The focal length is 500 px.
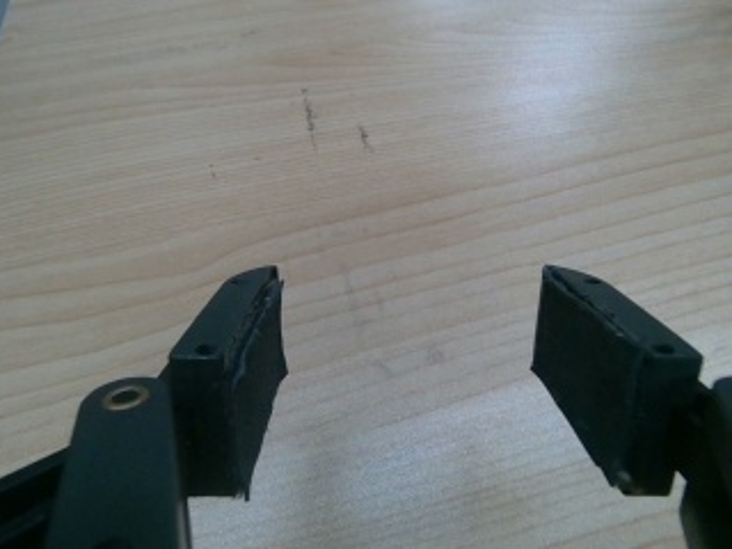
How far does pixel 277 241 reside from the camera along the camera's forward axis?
0.590 ft

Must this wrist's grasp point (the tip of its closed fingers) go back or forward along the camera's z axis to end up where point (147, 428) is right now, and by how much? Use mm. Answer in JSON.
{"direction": "back", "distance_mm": 52}

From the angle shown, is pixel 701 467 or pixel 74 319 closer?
pixel 701 467

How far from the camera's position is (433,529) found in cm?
12.7

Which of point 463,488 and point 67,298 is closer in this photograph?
point 463,488

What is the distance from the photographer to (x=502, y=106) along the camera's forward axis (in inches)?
8.49

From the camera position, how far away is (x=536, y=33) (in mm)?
244

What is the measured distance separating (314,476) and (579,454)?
0.238 feet

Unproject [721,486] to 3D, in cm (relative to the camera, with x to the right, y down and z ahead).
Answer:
(4.5, 2.7, 6.2)

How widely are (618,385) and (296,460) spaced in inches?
3.58

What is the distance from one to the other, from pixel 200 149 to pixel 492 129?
0.123 meters

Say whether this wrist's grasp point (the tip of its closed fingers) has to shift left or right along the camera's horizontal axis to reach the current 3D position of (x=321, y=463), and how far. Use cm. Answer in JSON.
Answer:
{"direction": "left", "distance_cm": 2.0}

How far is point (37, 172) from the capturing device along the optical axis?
204 mm

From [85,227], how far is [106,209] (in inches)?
0.41

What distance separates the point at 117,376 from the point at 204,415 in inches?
3.89

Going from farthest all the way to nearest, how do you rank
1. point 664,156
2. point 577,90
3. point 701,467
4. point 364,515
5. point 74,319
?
point 577,90 → point 664,156 → point 74,319 → point 364,515 → point 701,467

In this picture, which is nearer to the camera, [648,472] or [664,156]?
[648,472]

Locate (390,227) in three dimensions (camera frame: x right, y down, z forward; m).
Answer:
(0.009, -0.017, 0.181)

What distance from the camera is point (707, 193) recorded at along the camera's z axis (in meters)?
0.185

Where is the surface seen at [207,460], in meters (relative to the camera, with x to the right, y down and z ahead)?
(-0.024, 0.028, 0.073)

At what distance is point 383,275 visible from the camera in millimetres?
170

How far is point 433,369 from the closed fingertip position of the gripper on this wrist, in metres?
0.044

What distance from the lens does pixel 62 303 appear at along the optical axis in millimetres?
168

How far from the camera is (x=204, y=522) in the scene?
0.129 metres

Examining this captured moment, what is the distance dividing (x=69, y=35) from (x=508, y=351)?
0.272m

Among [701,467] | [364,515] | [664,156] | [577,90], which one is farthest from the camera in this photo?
[577,90]

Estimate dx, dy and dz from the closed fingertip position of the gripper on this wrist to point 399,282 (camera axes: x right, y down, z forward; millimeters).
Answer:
(3, -5, 55)
